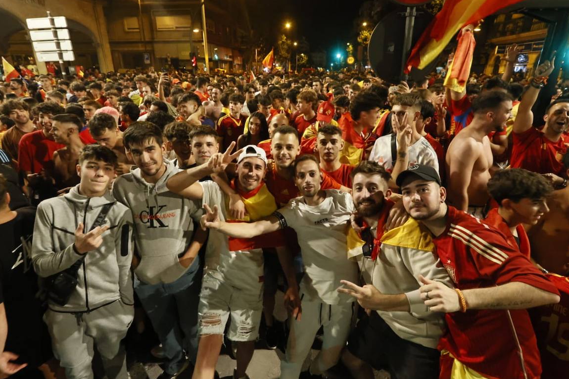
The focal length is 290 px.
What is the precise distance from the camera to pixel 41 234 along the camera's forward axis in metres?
2.39

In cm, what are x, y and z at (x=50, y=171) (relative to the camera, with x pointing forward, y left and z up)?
(449, 362, 28)

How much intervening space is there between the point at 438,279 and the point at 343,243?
2.81 ft

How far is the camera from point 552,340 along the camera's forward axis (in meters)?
2.07

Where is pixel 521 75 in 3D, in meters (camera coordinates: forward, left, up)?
(16.96, -13.64, 6.58)

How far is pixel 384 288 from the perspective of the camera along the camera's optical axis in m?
2.39

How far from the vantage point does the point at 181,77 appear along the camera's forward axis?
62.1ft

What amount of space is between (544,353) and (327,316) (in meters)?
1.59

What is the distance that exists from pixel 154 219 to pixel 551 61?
680cm

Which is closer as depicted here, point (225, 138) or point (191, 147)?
point (191, 147)

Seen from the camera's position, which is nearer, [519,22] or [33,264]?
[33,264]

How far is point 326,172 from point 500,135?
364 centimetres

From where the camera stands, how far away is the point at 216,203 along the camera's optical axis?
2.98m

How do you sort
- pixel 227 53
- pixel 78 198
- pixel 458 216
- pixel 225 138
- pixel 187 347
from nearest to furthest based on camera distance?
pixel 458 216
pixel 78 198
pixel 187 347
pixel 225 138
pixel 227 53

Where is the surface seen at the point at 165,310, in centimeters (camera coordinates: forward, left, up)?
(310, 125, -127)

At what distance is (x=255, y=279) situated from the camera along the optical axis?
295cm

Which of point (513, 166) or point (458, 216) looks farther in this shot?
point (513, 166)

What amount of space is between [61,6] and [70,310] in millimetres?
32729

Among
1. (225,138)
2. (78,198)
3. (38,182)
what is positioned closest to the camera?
(78,198)

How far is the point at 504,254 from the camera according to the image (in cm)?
184

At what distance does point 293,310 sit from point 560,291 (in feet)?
6.70

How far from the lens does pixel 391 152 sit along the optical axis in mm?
4072

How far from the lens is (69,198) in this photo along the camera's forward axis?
8.11 feet
